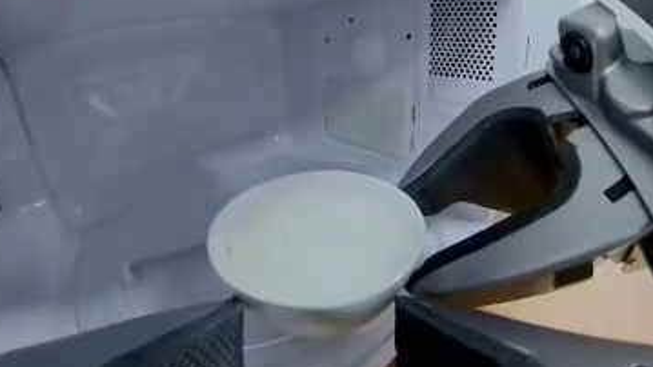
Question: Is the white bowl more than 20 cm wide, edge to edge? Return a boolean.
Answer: False

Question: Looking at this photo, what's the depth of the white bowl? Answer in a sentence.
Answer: The range from the camera to the white bowl is 11.1 cm.

